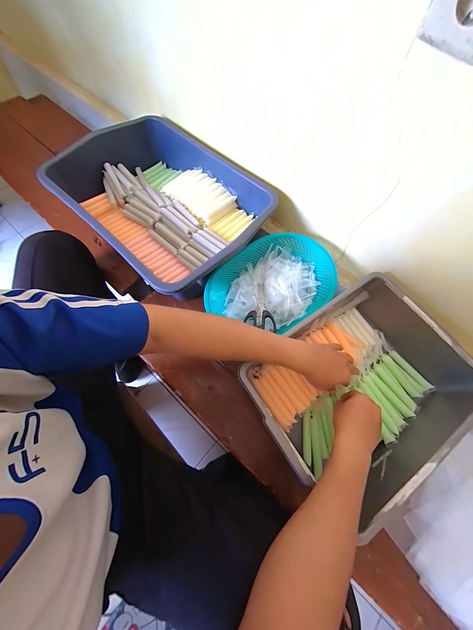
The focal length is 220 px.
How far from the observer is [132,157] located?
627 mm

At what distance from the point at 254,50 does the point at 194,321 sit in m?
0.861

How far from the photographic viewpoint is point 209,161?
59.3 centimetres

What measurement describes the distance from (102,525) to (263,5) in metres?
1.065

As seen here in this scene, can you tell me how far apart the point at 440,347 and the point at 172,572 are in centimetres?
64.8

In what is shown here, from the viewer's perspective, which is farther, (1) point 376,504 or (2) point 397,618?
(2) point 397,618

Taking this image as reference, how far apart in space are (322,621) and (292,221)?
0.678 m

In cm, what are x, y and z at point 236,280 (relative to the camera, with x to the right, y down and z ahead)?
(0.1, -8.6, 54.1)

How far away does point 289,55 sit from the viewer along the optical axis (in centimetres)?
74.5

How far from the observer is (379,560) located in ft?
1.291

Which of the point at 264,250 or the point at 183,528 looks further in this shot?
the point at 264,250

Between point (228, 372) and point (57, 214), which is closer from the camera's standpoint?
point (228, 372)

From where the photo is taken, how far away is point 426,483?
1.435 feet

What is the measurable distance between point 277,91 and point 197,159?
0.559 m

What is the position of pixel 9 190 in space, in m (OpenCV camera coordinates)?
(-1.032, -0.565, 0.995)

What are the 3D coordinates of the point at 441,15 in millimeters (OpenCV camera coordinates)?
(218, -319, 233)

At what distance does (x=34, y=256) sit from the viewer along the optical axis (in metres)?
0.450

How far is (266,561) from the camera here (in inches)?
10.05

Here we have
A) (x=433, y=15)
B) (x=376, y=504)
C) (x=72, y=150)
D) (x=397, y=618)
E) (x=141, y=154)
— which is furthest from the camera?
(x=141, y=154)

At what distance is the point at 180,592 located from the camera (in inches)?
11.90

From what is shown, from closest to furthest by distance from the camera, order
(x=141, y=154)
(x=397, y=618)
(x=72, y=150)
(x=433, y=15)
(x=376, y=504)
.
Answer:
1. (x=433, y=15)
2. (x=376, y=504)
3. (x=397, y=618)
4. (x=72, y=150)
5. (x=141, y=154)

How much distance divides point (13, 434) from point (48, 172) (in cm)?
58.7

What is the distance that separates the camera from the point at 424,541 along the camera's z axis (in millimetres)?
401
